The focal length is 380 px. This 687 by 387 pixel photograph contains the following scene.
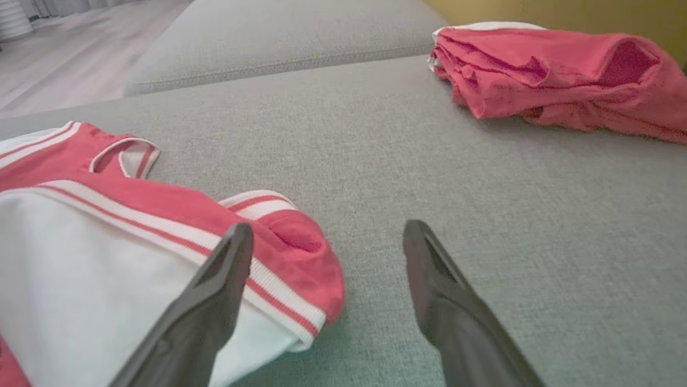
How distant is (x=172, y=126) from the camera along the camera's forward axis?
0.982 ft

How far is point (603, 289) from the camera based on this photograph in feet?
0.543

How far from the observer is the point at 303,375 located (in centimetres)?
14.3

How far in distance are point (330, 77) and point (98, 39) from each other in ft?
8.429

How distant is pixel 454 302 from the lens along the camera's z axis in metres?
0.078

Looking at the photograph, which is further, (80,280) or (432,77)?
(432,77)

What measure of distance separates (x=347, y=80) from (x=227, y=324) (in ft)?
0.998

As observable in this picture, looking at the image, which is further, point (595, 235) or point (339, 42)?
point (339, 42)

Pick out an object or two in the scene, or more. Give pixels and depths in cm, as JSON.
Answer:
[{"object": "garment", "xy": [84, 233], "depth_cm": 14.4}]

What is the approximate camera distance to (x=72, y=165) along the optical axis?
0.800 ft

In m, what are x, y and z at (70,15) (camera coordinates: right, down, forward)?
(-2.379, -1.553, 3.134)

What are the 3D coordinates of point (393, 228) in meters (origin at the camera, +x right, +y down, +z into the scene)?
(0.025, 0.018, 0.195)

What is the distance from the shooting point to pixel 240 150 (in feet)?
0.845

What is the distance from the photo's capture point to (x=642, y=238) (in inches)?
7.30

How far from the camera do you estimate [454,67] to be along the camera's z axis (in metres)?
0.298

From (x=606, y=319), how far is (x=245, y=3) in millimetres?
788

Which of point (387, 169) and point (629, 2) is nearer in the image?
point (387, 169)

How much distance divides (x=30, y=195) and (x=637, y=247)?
0.268 meters
